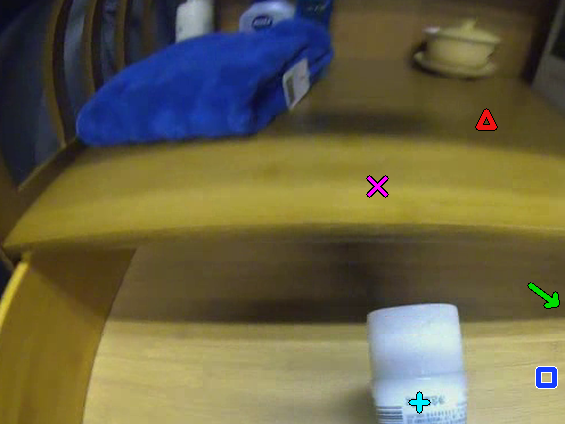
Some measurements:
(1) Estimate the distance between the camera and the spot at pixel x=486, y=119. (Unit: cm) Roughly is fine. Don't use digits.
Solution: Twenty-seven centimetres
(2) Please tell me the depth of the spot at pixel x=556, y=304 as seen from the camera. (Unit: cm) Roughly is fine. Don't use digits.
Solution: Twenty-three centimetres
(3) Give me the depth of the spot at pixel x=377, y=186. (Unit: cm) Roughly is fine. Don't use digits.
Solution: Nineteen centimetres
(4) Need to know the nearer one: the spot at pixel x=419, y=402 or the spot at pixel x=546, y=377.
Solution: The spot at pixel x=419, y=402
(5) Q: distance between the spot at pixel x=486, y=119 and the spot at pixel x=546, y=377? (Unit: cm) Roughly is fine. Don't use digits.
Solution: Twenty-four centimetres
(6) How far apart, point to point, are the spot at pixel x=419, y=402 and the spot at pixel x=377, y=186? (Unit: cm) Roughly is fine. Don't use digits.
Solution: Thirteen centimetres
